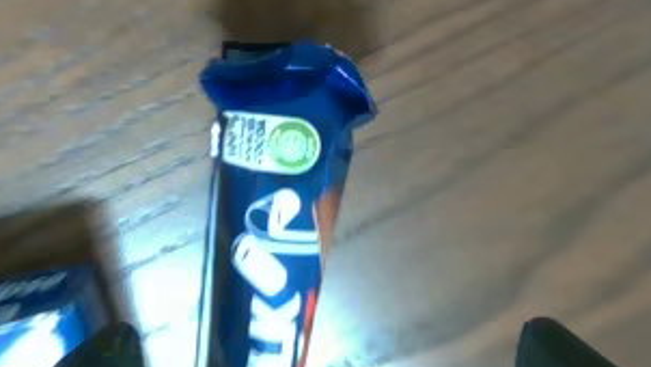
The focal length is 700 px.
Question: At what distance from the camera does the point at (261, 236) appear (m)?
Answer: Approx. 0.129 m

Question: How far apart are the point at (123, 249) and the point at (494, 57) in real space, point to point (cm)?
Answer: Approx. 9.6 cm

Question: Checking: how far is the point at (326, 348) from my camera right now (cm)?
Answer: Approx. 17.9 cm

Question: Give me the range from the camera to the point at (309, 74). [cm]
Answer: Approx. 12.5 cm

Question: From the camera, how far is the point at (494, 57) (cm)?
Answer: Approx. 15.7 cm

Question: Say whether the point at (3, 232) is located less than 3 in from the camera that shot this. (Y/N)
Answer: N

